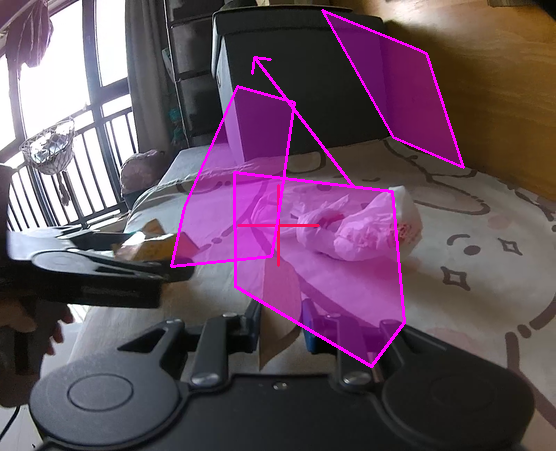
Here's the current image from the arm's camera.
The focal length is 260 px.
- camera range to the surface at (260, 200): 0.286 metres
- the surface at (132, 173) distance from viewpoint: 1.203 metres
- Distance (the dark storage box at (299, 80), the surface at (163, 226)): 0.380 metres
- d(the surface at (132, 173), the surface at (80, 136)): 0.927 metres
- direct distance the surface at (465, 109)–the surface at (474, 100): 0.030 metres
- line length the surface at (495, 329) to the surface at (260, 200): 0.262 metres
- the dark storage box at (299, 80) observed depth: 0.451 metres
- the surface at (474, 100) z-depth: 0.307 metres
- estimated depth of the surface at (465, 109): 0.335 metres
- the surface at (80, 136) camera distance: 1.435 metres
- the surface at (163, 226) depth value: 0.356 metres
